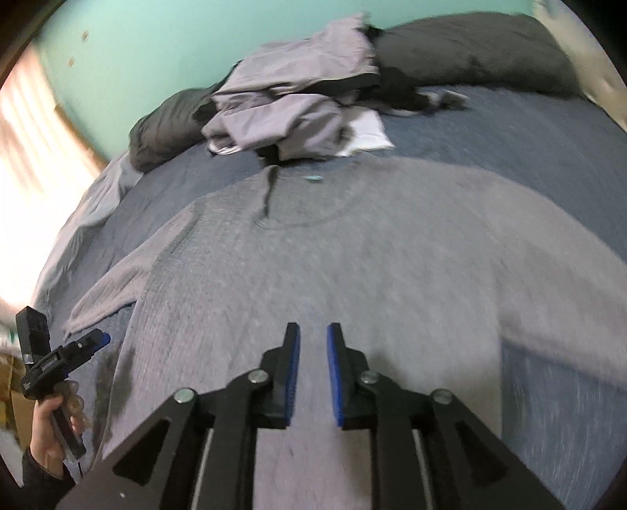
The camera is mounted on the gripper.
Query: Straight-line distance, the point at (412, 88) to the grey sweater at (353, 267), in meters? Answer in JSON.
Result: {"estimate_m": 0.427}
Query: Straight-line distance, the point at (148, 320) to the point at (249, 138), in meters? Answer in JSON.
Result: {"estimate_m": 0.314}
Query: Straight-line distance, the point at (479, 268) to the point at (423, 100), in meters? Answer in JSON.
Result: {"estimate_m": 0.385}
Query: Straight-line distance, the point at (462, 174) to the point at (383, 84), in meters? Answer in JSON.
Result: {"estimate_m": 0.295}
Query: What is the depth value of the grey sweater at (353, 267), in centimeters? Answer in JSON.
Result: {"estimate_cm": 19.4}
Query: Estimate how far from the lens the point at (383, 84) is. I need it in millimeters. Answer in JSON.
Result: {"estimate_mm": 353}
